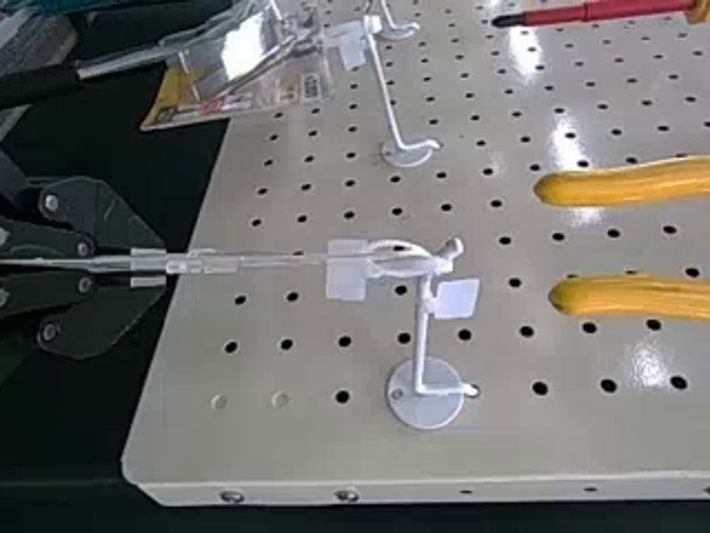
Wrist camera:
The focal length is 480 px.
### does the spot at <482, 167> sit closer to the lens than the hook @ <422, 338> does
No.

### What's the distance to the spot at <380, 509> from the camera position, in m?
0.209 meters.

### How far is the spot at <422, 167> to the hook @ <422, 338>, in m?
0.165 meters.

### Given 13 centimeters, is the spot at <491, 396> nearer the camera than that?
No.

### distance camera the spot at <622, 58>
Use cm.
36.3 centimeters.

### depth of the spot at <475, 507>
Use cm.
20.5 centimeters.

